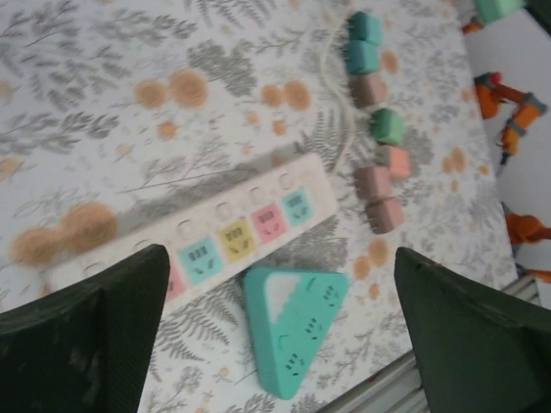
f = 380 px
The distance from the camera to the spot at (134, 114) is 36.5 centimeters.
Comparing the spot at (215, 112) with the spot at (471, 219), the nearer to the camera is the spot at (215, 112).
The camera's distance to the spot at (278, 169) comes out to 41.5 centimeters.
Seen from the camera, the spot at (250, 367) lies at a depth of 39.8 centimeters.
